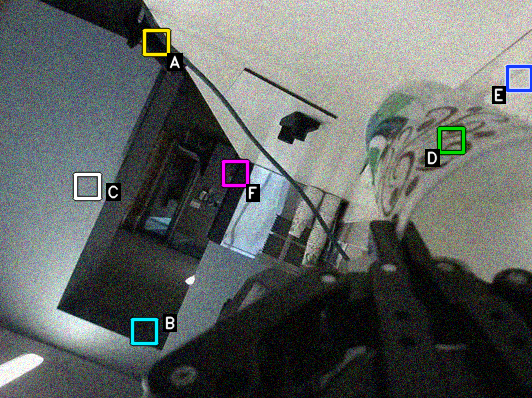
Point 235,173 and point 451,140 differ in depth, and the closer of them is point 451,140.
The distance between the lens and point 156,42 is 0.9 meters.
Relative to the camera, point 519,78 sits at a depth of 0.4 meters.
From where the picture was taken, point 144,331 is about 4.4 meters away.
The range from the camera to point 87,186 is 4.0 meters.
